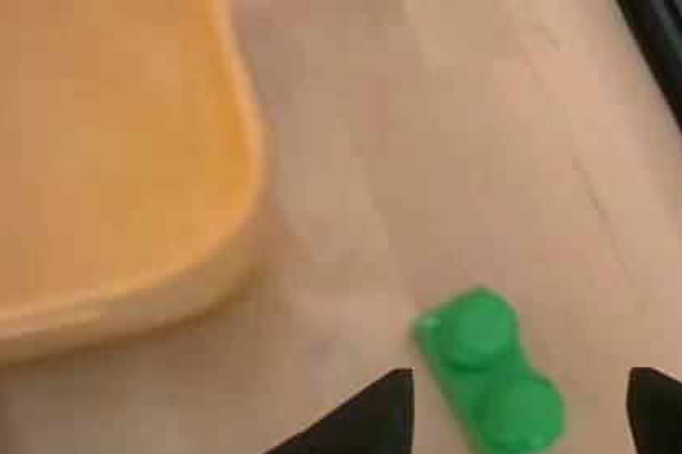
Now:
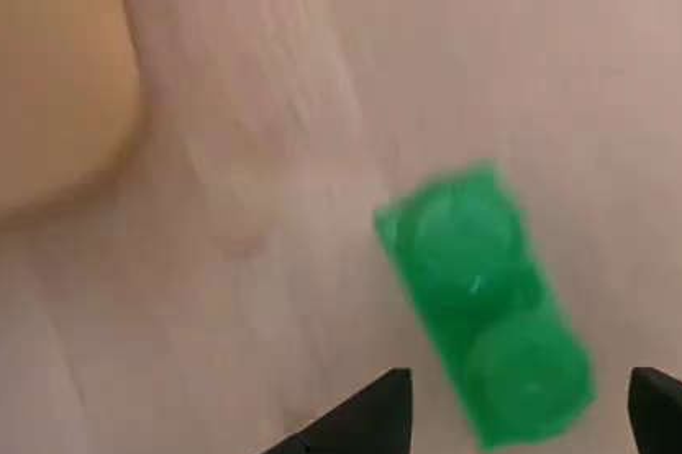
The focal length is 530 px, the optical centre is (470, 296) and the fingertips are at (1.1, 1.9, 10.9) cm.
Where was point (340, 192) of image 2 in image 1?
[381, 310]
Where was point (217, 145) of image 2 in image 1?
[298, 280]
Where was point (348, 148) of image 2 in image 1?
[387, 281]
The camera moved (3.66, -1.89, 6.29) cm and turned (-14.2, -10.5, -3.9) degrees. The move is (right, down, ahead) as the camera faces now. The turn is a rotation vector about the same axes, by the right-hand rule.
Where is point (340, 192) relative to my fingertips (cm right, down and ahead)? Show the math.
Same point in image 1: (381, 310)
Lens distortion: small
With the camera's turn undone = (381, 310) rotated by (14.2, 10.5, 3.9) degrees = (482, 174)
Parallax in x = 482 − 340 = 142 px
Pixels from centre = 482 − 470 = 12 px
Depth = (focal length × move right − pixels from centre × move ahead) / parallax = (530 × 3.66 − 12 × 6.29) / 142 = (1939.8 − 75.48) / 142 = 1864.32 / 142 = 13.1 cm
Right of the camera = (x − centre x) × depth / focal length = (340 − 470) × 13.1 / 530 = -3.2 cm
Down from the camera = (y − centre y) × depth / focal length = (192 − 296) × 13.1 / 530 = -2.6 cm
Offset = (right, down, depth) − fingertips = (-3.2, -2.6, 13.1) − (1.1, 1.9, 10.9) = (-4.3, -4.5, 2.2) cm
Would closing now pinch that exact spot? no
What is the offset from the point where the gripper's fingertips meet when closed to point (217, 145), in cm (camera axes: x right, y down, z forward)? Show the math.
Same point in image 1: (298, 280)
Lens distortion: small
With the camera's turn undone = (298, 280) rotated by (14.2, 10.5, 3.9) degrees = (402, 139)
Parallax in x = 402 − 217 = 185 px
Pixels from centre = 402 − 470 = -68 px
Depth = (focal length × move right − pixels from centre × move ahead) / parallax = (530 × 3.66 − (-68) × 6.29) / 185 = (1939.8 − (-427.72)) / 185 = 2367.52 / 185 = 12.8 cm
Right of the camera = (x − centre x) × depth / focal length = (217 − 470) × 12.8 / 530 = -6.1 cm
Down from the camera = (y − centre y) × depth / focal length = (145 − 296) × 12.8 / 530 = -3.6 cm
Offset = (right, down, depth) − fingertips = (-6.1, -3.6, 12.8) − (1.1, 1.9, 10.9) = (-7.2, -5.5, 1.9) cm
Would closing now pinch that exact spot? no
